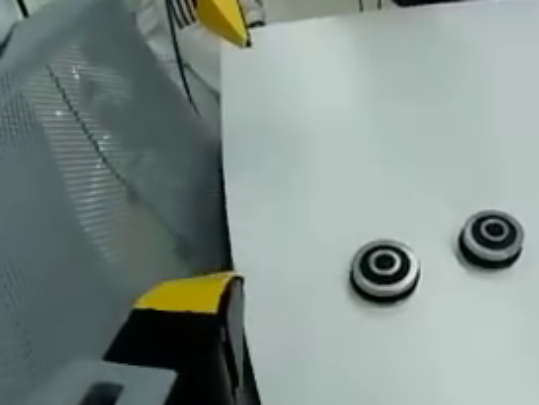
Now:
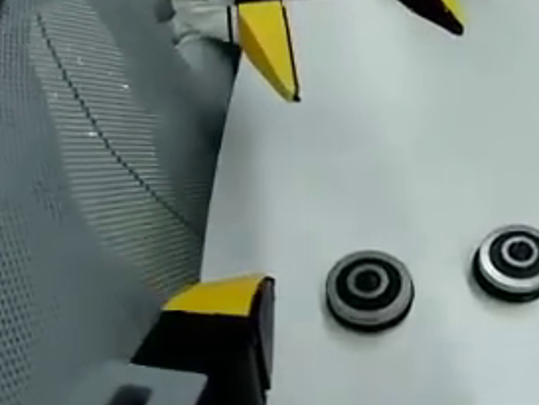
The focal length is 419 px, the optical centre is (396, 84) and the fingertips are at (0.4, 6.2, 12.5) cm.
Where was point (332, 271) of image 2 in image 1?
[356, 255]
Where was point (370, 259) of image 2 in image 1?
[384, 246]
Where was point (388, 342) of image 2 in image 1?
[401, 310]
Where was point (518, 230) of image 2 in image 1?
[491, 214]
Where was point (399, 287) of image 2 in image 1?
[409, 265]
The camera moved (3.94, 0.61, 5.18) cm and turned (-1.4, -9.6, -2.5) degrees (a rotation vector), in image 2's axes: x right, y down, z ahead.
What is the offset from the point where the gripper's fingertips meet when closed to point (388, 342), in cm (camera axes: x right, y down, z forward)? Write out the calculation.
Same point in image 1: (401, 310)
Lens distortion: large, but it has little effect on this depth
Corrected for the turn = (401, 310) rotated by (1.4, 9.6, 2.5) degrees = (462, 302)
Parallax in x = 462 − 388 = 74 px
Pixels from centre = 462 − 396 = 66 px
Depth = (focal length × move right − pixels from centre × move ahead) / parallax = (419 × 3.94 − 66 × 5.18) / 74 = (1650.86 − 341.88) / 74 = 1308.98 / 74 = 17.7 cm
Right of the camera ≈ -0.4 cm
Down from the camera ≈ 12.6 cm
Offset = (right, down, depth) − fingertips = (-0.4, 12.6, 17.7) − (0.4, 6.2, 12.5) = (-0.8, 6.4, 5.2) cm
Between the fingers? no
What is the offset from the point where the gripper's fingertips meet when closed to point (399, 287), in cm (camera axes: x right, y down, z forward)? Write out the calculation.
Same point in image 1: (409, 265)
Lens distortion: large, but it has little effect on this depth
Corrected for the turn = (409, 265) rotated by (1.4, 9.6, 2.5) degrees = (472, 258)
Parallax in x = 472 − 399 = 73 px
Pixels from centre = 472 − 396 = 76 px
Depth = (focal length × move right − pixels from centre × move ahead) / parallax = (419 × 3.94 − 76 × 5.18) / 73 = (1650.86 − 393.68) / 73 = 1257.18 / 73 = 17.2 cm
Right of the camera ≈ 0.1 cm
Down from the camera ≈ 9.0 cm
Offset = (right, down, depth) − fingertips = (0.1, 9.0, 17.2) − (0.4, 6.2, 12.5) = (-0.3, 2.8, 4.7) cm
Between the fingers? no
